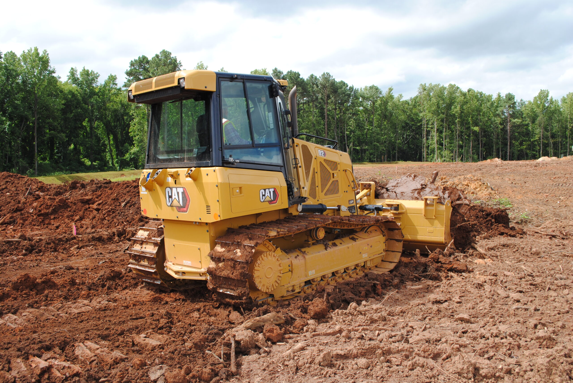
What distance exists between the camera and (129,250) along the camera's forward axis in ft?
18.7

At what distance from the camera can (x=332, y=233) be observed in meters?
6.57

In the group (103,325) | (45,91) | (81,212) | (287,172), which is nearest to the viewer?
(103,325)

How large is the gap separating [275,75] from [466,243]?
45.2m

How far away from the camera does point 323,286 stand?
573cm

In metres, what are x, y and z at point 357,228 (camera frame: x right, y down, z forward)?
(1.30, 0.68, 6.83)

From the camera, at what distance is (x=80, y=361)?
137 inches

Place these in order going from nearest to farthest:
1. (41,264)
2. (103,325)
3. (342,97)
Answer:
(103,325)
(41,264)
(342,97)

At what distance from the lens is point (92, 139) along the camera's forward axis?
49375mm

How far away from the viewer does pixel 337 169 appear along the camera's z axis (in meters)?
7.26

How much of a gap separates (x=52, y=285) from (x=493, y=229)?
1009 cm

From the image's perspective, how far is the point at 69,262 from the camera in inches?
313

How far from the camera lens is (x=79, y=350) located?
3658 mm

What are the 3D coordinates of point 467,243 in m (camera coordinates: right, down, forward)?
(4.14, 1.18, 8.53)

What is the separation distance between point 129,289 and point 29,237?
5.60 meters

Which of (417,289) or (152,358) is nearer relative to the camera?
(152,358)

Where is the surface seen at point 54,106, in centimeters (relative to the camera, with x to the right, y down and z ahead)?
(-2473, -911, 3981)

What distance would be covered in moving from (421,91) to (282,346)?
7680cm

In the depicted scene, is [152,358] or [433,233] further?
[433,233]

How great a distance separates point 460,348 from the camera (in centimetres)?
381

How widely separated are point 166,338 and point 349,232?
12.3ft

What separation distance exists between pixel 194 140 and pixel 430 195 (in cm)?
632

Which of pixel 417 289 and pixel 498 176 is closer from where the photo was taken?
pixel 417 289
